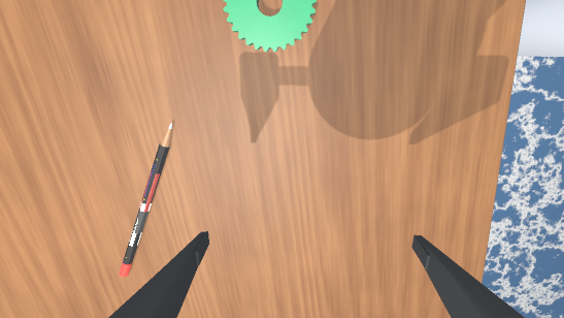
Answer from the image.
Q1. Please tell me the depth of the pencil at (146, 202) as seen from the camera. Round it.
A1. From the viewpoint of this photo, the pencil at (146, 202) is 23 cm away.

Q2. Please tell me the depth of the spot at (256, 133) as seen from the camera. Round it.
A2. From the viewpoint of this photo, the spot at (256, 133) is 21 cm away.

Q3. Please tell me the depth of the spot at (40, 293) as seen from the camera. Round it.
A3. From the viewpoint of this photo, the spot at (40, 293) is 27 cm away.

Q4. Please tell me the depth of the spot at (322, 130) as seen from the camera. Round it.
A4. From the viewpoint of this photo, the spot at (322, 130) is 21 cm away.

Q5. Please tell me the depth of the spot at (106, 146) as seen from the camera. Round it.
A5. From the viewpoint of this photo, the spot at (106, 146) is 22 cm away.

